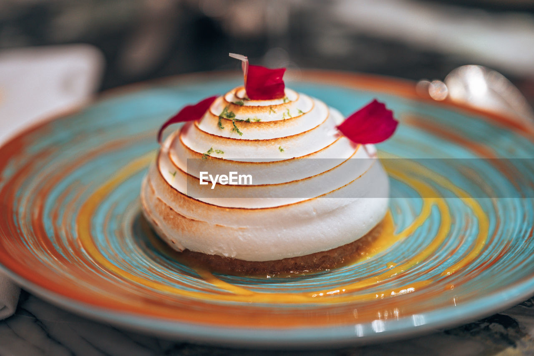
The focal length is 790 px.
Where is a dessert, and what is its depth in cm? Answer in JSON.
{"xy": [280, 185], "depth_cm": 26.5}
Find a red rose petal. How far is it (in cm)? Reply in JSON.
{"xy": [369, 124], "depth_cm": 29.3}
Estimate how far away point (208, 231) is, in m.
0.27
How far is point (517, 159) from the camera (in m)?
0.32
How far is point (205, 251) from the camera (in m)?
0.27
